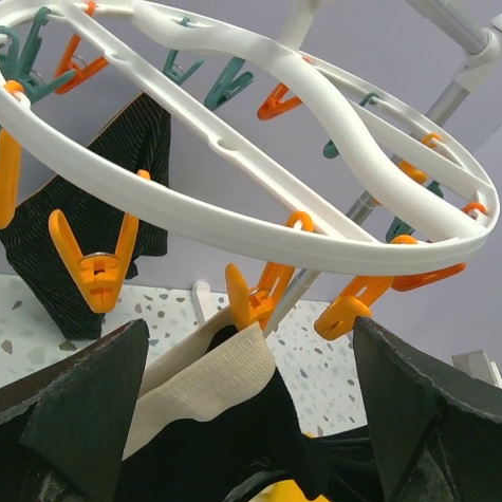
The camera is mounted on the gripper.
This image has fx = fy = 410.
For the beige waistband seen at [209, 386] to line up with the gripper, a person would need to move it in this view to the right.
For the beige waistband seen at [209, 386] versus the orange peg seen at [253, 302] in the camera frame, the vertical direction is down.
